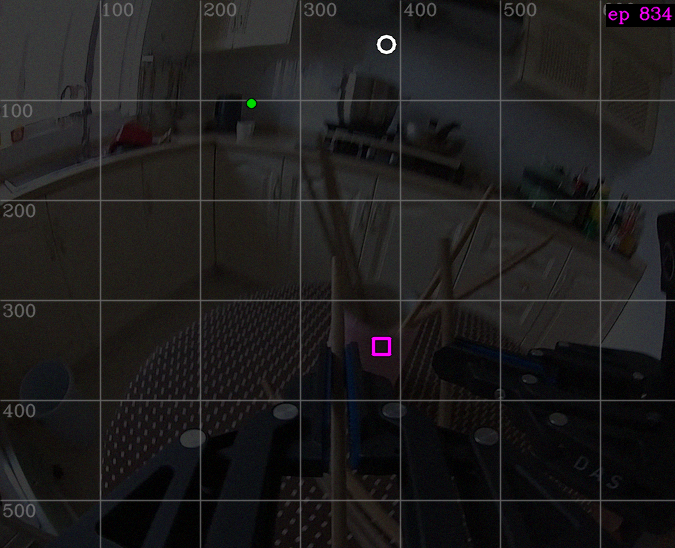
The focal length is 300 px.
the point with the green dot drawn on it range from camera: 171.2 centimetres
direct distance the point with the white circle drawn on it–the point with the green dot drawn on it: 97.0 centimetres
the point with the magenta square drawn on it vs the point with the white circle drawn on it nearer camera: The point with the magenta square drawn on it
